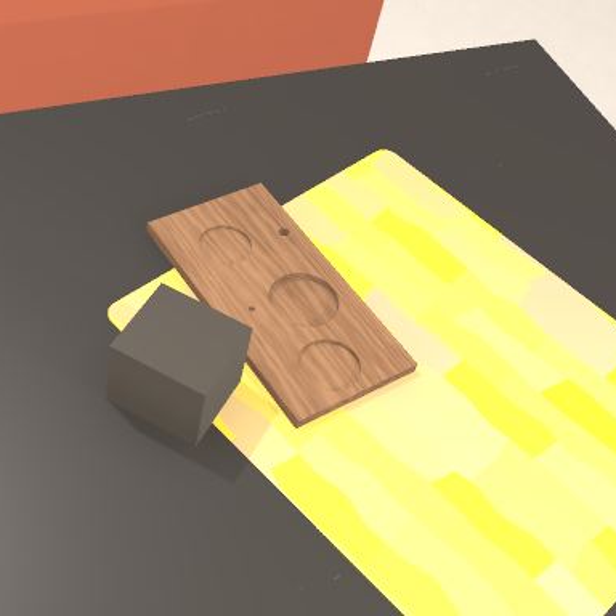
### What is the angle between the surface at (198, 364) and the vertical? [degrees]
90°

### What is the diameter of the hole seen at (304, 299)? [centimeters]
5 cm

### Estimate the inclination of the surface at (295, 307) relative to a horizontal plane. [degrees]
0°

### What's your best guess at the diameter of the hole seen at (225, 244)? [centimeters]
4 cm

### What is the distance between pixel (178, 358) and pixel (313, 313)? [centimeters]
14 cm

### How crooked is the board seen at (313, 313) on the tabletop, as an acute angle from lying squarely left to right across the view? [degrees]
55°

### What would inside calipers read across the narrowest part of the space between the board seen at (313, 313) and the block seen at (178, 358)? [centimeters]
1 cm

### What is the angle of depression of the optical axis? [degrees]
48°

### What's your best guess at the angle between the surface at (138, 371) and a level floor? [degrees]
89°

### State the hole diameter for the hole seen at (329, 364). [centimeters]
4 cm

